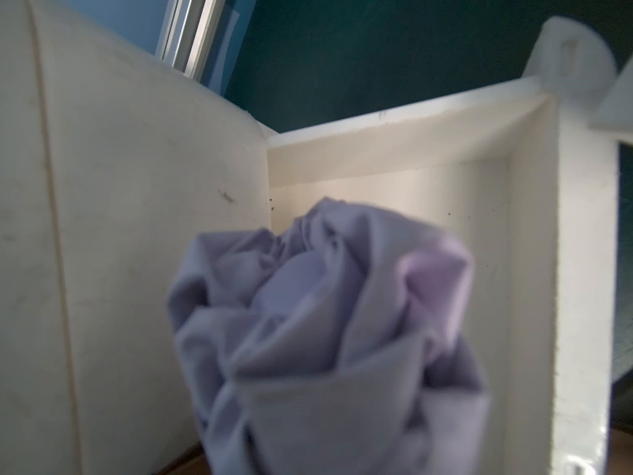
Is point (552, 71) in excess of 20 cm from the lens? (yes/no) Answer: no
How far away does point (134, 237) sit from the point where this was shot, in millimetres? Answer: around 77 mm
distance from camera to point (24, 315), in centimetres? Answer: around 5.8 cm
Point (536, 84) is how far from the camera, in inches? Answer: around 3.4 in
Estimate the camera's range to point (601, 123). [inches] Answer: around 3.0 in
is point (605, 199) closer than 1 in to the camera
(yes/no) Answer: no
